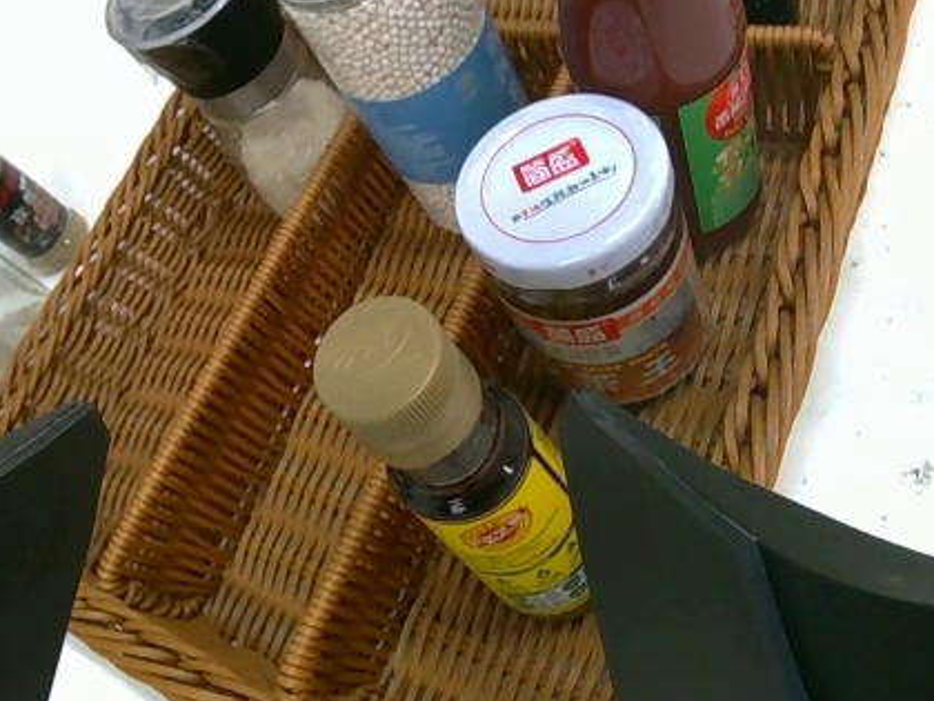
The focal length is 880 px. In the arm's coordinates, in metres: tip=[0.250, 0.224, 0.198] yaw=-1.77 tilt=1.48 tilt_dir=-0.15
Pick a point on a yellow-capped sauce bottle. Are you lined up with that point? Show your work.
Yellow-capped sauce bottle: pixel (472, 463)
Going straight down, the gripper lands at: (496, 559)
Offset right in the image ≈ 0.007 m, ignoring height (the point only appears left of the landing spot because of the viewpoint)
Offset up in the image ≈ 0.012 m
Image right, in the arm's axes = (cos(yaw), sin(yaw)) = (cos(-1.77), sin(-1.77)) = (-0.198, -0.980)
Image up, in the arm's axes = (-sin(yaw), cos(yaw)) = (0.980, -0.198)
Move = offset right × image right + offset up × image up = 0.007 × (-0.198, -0.980) + 0.012 × (0.980, -0.198) = (0.010, -0.009) m
Goal = tip + move = (0.250, 0.224) + (0.010, -0.009) = (0.260, 0.215) m
Distance to move = √(0.010² + (-0.009)²) = 0.013 m
Lined up (within 0.02 m)? 0.013 < 0.02, so yes
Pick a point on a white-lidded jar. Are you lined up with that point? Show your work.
White-lidded jar: pixel (565, 196)
Going straight down, the gripper lands at: (496, 559)
Offset right in the image ≈ 0.034 m
Offset up in the image ≈ 0.093 m
Image right, in the arm's axes = (cos(yaw), sin(yaw)) = (cos(-1.77), sin(-1.77)) = (-0.198, -0.980)
Image up, in the arm's axes = (-sin(yaw), cos(yaw)) = (0.980, -0.198)
Move = offset right × image right + offset up × image up = 0.034 × (-0.198, -0.980) + 0.093 × (0.980, -0.198) = (0.084, -0.052) m
Goal = tip + move = (0.250, 0.224) + (0.084, -0.052) = (0.334, 0.172) m
Distance to move = √(0.084² + (-0.052)²) = 0.099 m
Lined up (within 0.02 m)? 0.099 ≥ 0.02, so no
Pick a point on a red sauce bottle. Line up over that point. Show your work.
Red sauce bottle: pixel (650, 1)
Going straight down, the gripper lands at: (496, 559)
Offset right in the image ≈ 0.069 m
Offset up in the image ≈ 0.128 m
Image right, in the arm's axes = (cos(yaw), sin(yaw)) = (cos(-1.77), sin(-1.77)) = (-0.198, -0.980)
Image up, in the arm's axes = (-sin(yaw), cos(yaw)) = (0.980, -0.198)
Move = offset right × image right + offset up × image up = 0.069 × (-0.198, -0.980) + 0.128 × (0.980, -0.198) = (0.112, -0.093) m
Goal = tip + move = (0.250, 0.224) + (0.112, -0.093) = (0.362, 0.131) m
Distance to move = √(0.112² + (-0.093)²) = 0.146 m
Already lined up (within 0.02 m)? 0.146 ≥ 0.02, so no
